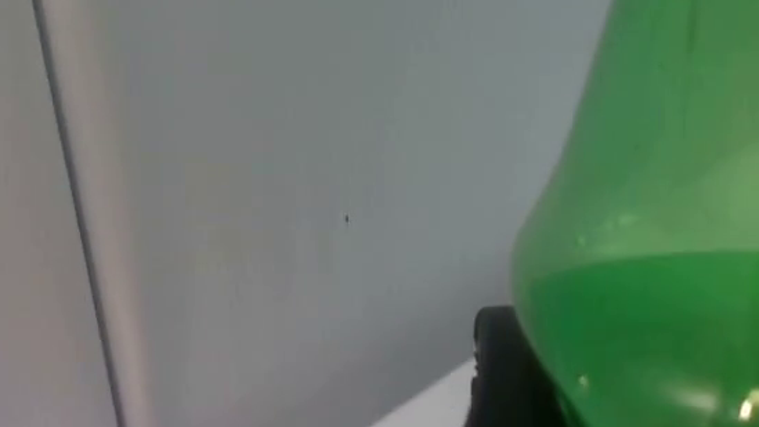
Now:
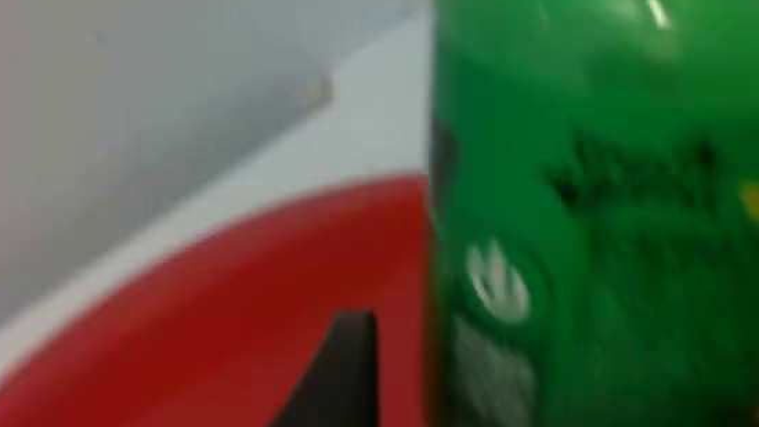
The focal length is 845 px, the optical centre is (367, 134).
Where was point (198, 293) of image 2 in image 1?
out of view
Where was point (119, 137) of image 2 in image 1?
[358, 317]
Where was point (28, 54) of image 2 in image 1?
[277, 241]
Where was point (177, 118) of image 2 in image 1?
[418, 296]
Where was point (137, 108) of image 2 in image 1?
[378, 288]
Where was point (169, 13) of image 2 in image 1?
[415, 194]
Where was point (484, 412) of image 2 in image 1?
out of view
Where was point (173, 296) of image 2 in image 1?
out of view
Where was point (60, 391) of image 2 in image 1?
out of view
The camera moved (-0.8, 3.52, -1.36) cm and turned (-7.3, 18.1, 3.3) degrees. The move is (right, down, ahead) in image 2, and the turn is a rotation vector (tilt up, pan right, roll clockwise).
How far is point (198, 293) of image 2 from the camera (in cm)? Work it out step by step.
Same point in image 1: out of view, so can't triangulate
Estimated depth ≈ 26.9 cm
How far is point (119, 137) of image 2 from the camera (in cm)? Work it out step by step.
Same point in image 1: (358, 317)
Lens distortion: small
With the camera's turn undone = (358, 317) rotated by (7.3, -18.1, -3.3) degrees = (92, 221)
Parallax in y = 221 - 137 = 84 px
Pixels from centre = 221 - 134 = 87 px
Depth = (focal length * move down - pixels from centre * move ahead) / parallax = (845 * 3.52 - 87 * (-1.36)) / 84 = (2974.4 - (-118.32)) / 84 = 3092.72 / 84 = 36.8 cm
